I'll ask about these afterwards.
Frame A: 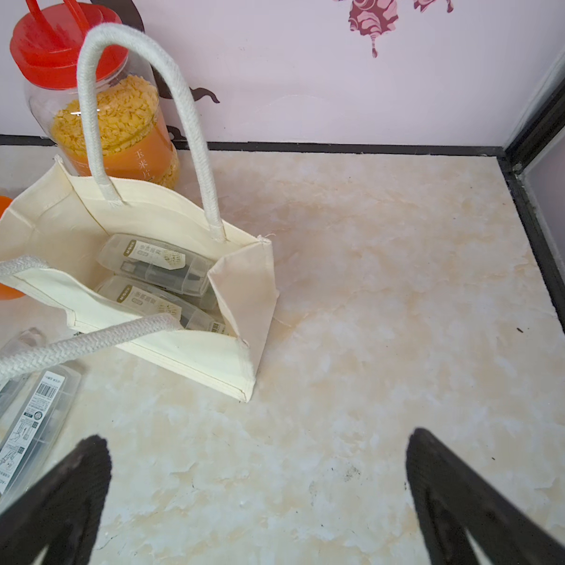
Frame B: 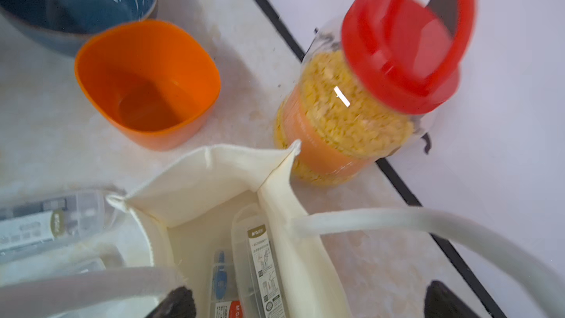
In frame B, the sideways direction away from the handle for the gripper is left.
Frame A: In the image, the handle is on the left.
